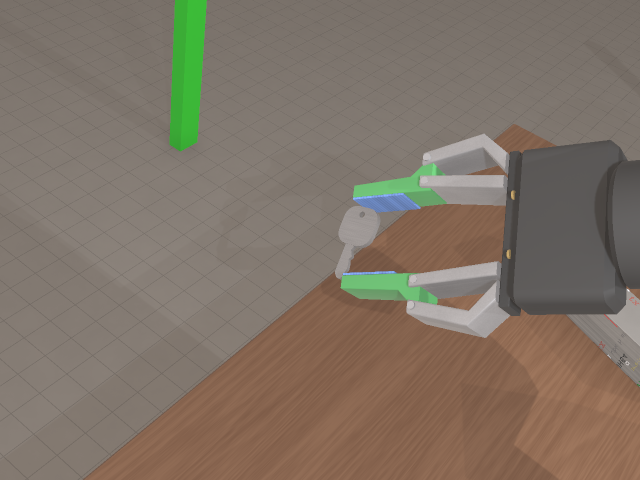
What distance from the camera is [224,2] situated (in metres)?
2.44

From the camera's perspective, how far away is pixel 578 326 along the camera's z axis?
788 mm

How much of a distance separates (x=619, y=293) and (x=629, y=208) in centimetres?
4.6

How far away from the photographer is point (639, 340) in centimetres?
73.5

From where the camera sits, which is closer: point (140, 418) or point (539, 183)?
point (539, 183)

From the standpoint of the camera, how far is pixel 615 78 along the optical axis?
246.7cm

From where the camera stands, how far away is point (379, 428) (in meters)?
0.67

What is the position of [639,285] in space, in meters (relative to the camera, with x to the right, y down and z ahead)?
(0.158, 0.022, 0.405)

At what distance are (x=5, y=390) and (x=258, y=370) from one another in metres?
0.81

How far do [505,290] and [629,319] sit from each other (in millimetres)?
373

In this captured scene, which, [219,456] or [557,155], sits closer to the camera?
[557,155]

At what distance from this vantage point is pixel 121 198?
5.686 feet

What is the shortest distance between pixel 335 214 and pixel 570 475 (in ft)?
3.87

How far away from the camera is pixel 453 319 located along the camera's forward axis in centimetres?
43.9

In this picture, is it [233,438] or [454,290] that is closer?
[454,290]

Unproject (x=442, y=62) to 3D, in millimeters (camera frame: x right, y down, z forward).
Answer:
(354, -514, 2376)

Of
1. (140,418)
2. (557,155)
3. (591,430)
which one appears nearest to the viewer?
(557,155)

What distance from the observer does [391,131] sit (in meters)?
2.07

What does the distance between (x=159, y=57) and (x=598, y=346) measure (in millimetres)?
1653

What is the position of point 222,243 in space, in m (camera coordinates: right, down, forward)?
(-0.200, 0.007, 1.680)

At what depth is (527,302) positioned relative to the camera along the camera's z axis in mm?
422

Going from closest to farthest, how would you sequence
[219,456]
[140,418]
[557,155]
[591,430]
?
[557,155] → [219,456] → [591,430] → [140,418]

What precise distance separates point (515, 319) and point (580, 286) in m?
0.39
